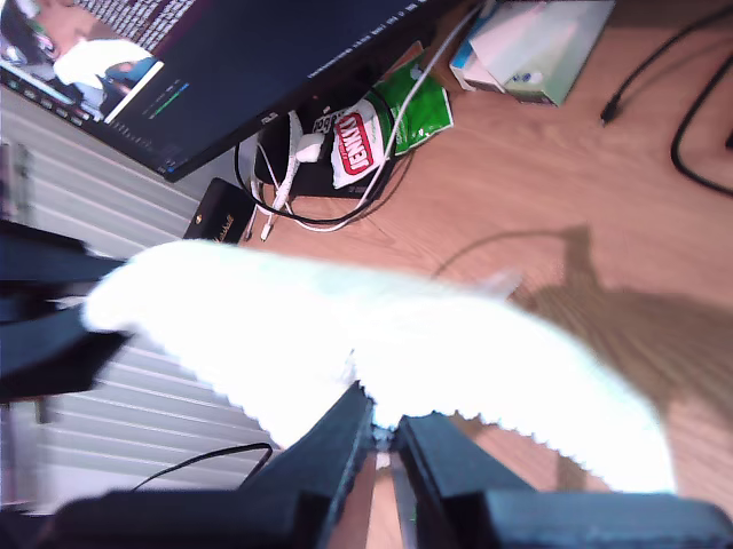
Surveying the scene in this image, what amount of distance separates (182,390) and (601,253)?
0.92 meters

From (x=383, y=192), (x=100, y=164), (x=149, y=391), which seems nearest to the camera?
(x=383, y=192)

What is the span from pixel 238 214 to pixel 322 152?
0.756 feet

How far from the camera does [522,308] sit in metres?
0.43

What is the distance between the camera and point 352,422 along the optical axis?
10.0 centimetres

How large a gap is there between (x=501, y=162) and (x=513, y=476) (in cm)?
46.5

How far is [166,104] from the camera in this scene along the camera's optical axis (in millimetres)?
679

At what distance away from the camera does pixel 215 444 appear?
115.4 centimetres

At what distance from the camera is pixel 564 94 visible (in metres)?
0.48

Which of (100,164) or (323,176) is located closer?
(323,176)

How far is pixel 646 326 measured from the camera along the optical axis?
1.171ft

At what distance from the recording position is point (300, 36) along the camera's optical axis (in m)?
0.52

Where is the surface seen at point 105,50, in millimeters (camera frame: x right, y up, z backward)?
(-311, 263, -603)

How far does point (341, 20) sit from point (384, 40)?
0.146 feet

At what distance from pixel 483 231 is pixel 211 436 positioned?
2.905ft

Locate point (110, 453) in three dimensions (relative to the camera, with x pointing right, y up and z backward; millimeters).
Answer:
(-516, -345, -1019)

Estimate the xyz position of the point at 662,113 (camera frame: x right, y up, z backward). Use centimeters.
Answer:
(22.3, 12.7, -40.3)

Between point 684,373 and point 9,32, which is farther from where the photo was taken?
point 9,32

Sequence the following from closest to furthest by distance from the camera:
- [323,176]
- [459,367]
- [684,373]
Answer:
[459,367], [684,373], [323,176]

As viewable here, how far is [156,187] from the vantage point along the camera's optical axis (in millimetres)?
920

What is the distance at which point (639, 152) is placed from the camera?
0.41 meters

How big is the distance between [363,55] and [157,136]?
1.257 feet

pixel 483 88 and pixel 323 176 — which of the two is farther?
pixel 323 176
